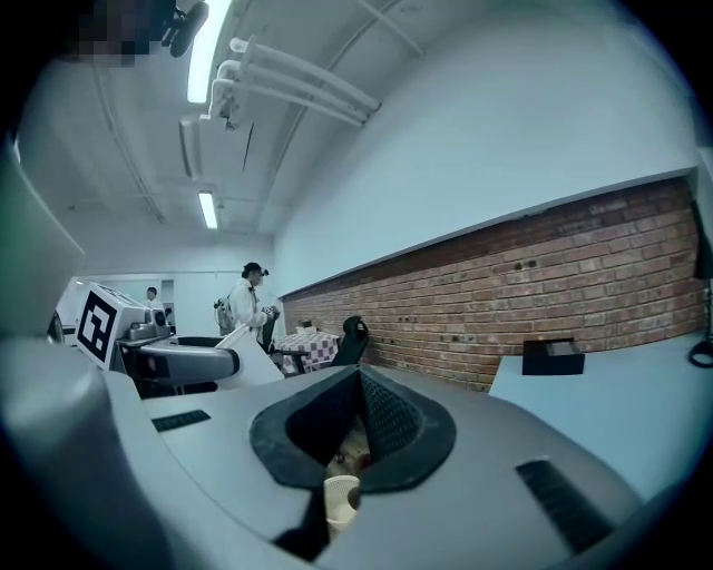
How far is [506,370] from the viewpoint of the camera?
54.4 centimetres

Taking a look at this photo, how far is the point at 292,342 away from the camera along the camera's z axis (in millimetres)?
1750

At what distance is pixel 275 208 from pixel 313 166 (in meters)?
1.371

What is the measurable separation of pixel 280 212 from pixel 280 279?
145.9 centimetres

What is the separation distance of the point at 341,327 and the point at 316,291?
29.05 inches

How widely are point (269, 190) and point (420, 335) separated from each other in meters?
3.122

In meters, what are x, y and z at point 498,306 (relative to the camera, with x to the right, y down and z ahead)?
(0.706, 0.118, 0.709)

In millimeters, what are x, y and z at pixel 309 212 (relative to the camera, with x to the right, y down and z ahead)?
(-689, -985, 2164)

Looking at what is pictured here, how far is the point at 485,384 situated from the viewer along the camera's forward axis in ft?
2.389

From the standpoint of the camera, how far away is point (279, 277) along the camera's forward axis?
3.627 metres

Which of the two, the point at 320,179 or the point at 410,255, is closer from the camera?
the point at 410,255

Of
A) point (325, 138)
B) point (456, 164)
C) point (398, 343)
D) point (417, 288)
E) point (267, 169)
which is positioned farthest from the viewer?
point (267, 169)

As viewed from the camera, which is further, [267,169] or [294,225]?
[294,225]

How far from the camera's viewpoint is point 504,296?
688 millimetres

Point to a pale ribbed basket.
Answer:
(342, 498)

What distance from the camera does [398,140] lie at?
97.5cm

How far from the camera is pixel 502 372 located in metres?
0.539

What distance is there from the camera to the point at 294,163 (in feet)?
6.538
